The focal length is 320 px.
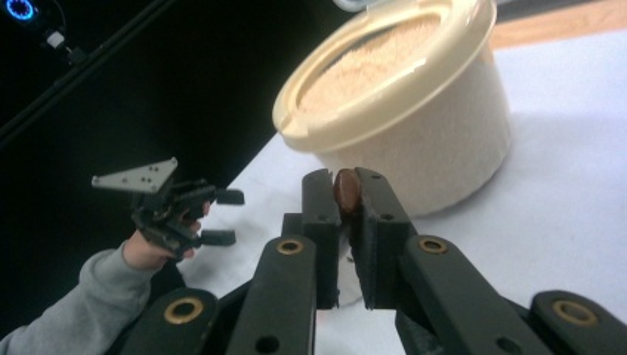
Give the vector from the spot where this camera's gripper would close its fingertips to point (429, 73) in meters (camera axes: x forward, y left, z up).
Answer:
(0.088, -0.064, 0.071)

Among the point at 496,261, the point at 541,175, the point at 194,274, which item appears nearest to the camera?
the point at 496,261

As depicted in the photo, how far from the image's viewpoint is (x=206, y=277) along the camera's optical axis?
18.73 inches

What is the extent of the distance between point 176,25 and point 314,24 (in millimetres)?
607

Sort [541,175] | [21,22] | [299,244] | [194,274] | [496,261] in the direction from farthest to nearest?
[21,22], [194,274], [541,175], [496,261], [299,244]

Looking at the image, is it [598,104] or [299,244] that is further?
[598,104]

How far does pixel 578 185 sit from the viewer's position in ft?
0.793

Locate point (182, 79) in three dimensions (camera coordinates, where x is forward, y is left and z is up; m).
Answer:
(1.213, 0.493, 0.370)

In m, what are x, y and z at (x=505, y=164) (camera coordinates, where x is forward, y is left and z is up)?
(0.293, -0.176, 0.011)

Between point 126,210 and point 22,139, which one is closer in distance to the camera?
point 22,139

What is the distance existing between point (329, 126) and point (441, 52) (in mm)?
85

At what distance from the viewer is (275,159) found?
0.604 m

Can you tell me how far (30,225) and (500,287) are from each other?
4.447 feet

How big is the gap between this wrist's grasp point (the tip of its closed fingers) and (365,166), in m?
0.146

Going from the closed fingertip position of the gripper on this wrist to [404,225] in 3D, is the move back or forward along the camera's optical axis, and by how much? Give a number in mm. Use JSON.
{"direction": "back", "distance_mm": 35}

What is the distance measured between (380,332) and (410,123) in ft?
0.552

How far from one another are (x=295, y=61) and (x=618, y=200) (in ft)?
4.532

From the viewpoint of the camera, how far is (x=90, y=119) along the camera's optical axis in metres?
1.081

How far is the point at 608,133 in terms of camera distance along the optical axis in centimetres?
25.4

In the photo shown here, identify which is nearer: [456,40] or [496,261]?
[456,40]

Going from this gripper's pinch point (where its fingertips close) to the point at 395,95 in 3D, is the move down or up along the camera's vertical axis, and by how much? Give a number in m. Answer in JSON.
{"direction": "up", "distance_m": 0.058}

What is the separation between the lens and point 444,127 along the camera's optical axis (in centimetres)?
23.1

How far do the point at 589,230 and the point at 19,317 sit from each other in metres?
1.545

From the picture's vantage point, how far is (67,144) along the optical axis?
1.060 meters

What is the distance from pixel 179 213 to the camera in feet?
1.412

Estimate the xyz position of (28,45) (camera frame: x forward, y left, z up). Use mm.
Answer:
(959, 851, 395)

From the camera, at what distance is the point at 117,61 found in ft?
3.548
